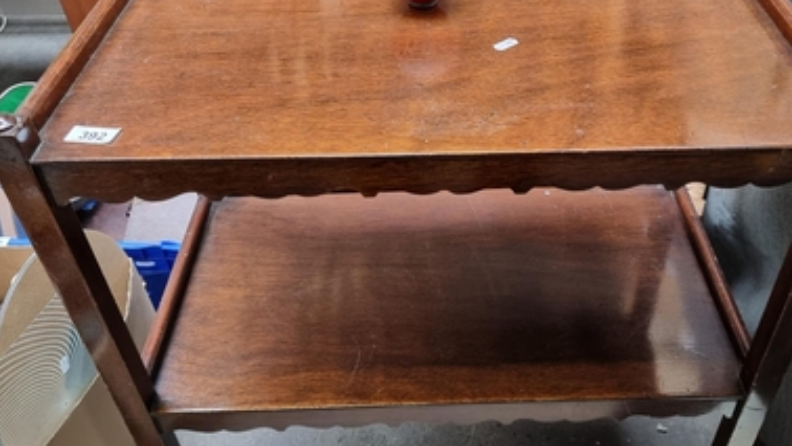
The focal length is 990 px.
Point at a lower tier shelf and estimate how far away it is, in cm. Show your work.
Position in the image: (443, 313)
Endpoints: (166, 325), (711, 304)
Apparent size = sqrt((711 - 166)**2 + (325 - 304)**2) = 545 px
True size ~ 57.0 cm
Depth = focal length * true size / apparent size = 990 * 57.0 / 545 = 103.5 cm
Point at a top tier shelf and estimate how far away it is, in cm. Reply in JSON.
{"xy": [434, 76], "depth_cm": 83.1}
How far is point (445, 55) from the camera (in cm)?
85.8
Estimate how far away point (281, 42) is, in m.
0.877
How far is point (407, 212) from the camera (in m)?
1.158
